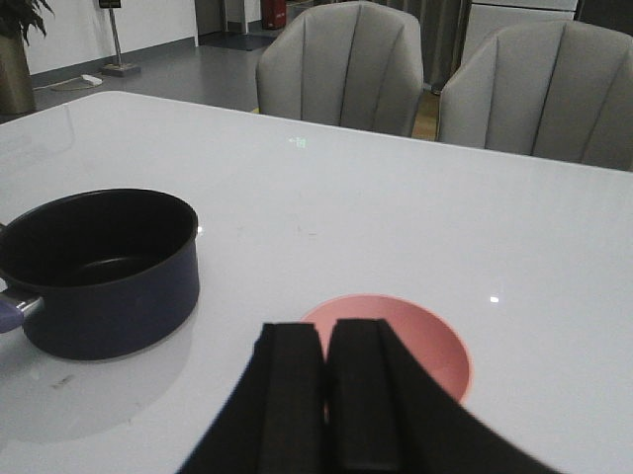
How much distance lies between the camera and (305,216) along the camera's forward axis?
2.076ft

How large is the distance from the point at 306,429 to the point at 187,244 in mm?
354

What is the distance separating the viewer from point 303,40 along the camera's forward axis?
1289 millimetres

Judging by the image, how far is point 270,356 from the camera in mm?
97

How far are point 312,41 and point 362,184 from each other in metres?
0.719

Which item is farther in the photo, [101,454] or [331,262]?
[331,262]

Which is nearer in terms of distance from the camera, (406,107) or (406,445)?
(406,445)

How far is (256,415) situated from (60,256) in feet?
1.519

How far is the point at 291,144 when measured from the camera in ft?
2.782

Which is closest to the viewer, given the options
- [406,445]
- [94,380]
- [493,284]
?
[406,445]

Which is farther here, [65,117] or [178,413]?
[65,117]

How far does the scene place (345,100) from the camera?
4.354 ft

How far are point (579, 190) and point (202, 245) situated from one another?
538 millimetres

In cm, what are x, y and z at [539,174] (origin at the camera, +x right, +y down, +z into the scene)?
(33.9, -8.1, 75.5)

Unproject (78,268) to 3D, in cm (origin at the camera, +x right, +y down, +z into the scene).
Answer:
(-24.6, 4.2, 49.6)

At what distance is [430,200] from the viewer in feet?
2.214

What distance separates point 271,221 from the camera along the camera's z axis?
621 mm

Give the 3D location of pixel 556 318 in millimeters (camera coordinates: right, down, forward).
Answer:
(227, 89, 471)

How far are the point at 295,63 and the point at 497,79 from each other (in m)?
0.515

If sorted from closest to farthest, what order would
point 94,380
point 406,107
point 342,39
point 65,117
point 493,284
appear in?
point 94,380 < point 493,284 < point 65,117 < point 406,107 < point 342,39

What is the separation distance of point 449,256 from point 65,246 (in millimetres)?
407

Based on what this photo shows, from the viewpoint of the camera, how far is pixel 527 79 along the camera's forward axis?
1.115 meters

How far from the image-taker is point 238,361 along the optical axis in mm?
417
